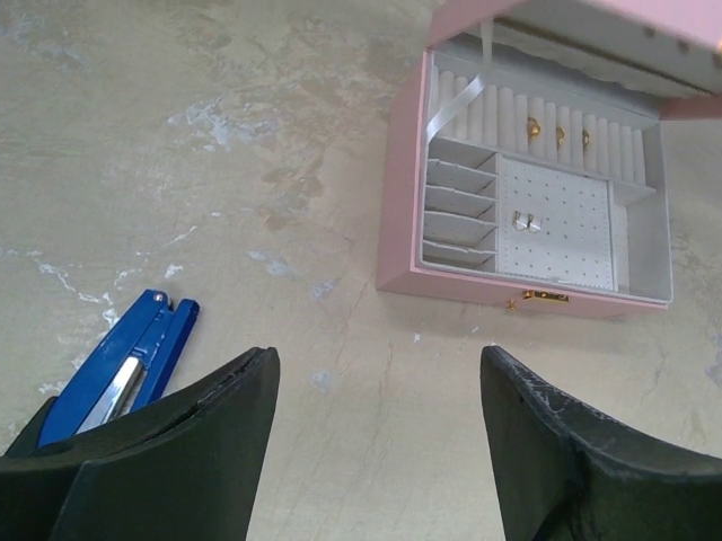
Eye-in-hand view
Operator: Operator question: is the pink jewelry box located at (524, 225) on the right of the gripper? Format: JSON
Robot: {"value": true}
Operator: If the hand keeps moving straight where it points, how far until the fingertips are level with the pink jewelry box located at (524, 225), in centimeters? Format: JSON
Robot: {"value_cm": 18.8}
